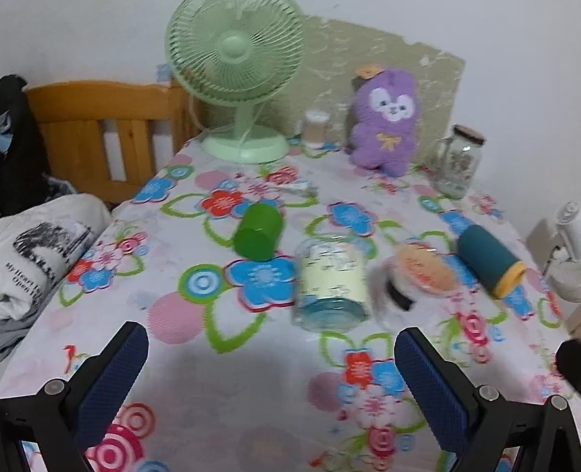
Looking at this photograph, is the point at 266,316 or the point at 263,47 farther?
the point at 263,47

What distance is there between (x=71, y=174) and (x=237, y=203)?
692 mm

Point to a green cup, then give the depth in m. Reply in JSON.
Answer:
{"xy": [258, 231], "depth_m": 0.313}

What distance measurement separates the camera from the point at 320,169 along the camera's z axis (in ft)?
1.805

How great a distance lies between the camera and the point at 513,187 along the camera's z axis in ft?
2.165

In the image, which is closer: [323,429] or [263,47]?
[323,429]

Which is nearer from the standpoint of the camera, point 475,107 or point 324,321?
point 324,321

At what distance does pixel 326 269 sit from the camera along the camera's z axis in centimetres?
25.9

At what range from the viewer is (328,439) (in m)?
0.196

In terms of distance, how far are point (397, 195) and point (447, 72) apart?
32.8 centimetres

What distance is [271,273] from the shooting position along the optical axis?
33.0 cm

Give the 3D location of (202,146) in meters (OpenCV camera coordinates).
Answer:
(-0.175, -0.180, 0.560)

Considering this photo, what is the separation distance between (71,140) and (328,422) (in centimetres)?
91.1

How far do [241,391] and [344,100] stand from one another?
595mm

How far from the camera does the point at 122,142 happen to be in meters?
0.666

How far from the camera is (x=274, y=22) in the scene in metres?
0.353

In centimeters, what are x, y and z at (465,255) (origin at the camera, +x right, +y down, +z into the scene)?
(25.6, 2.7, 38.0)

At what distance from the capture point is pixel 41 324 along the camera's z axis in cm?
21.7

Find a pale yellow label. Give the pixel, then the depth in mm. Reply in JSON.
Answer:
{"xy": [332, 283], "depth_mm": 249}
